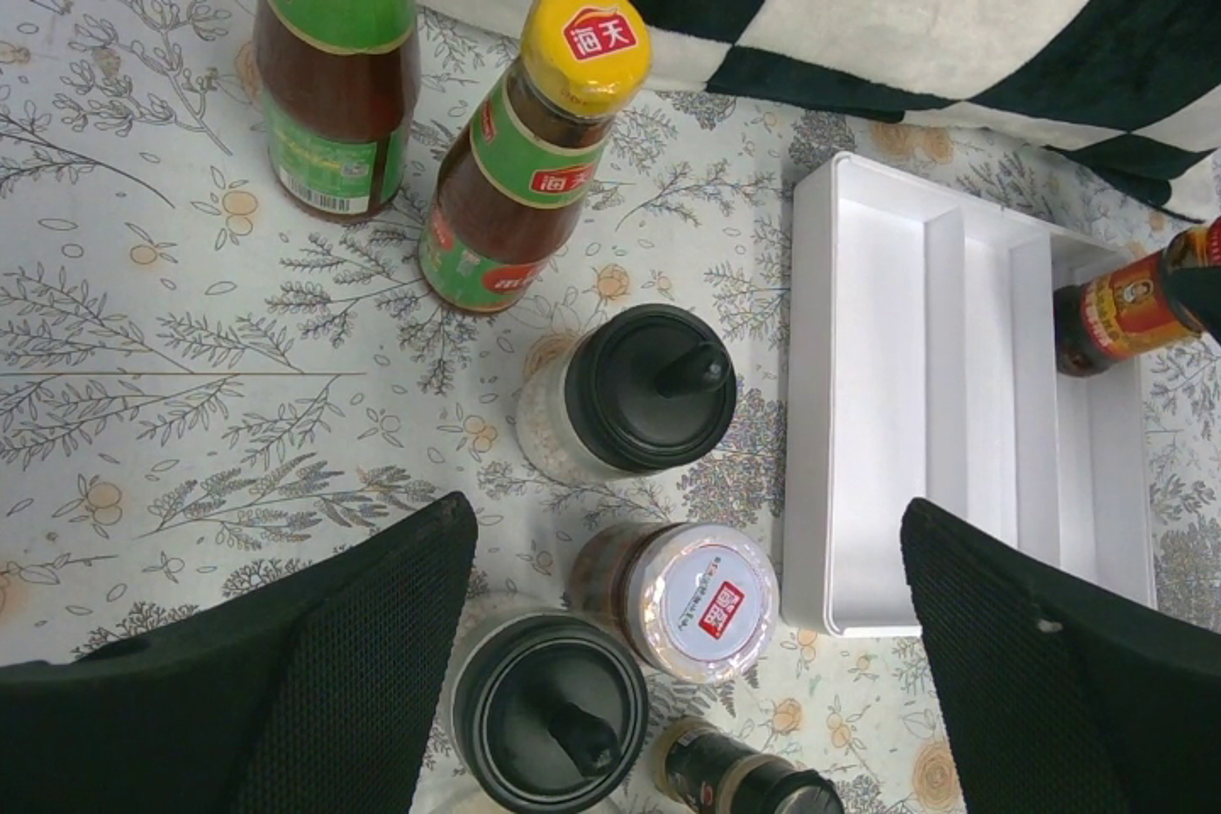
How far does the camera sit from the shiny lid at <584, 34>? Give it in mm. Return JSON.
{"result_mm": 183}

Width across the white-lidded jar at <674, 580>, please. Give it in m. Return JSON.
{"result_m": 0.056}

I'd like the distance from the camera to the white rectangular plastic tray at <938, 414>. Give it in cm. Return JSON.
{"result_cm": 47.1}

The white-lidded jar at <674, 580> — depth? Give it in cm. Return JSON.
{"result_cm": 27.4}

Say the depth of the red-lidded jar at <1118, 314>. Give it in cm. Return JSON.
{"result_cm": 45.8}

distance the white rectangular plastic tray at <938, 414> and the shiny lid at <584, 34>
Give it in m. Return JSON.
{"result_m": 0.355}

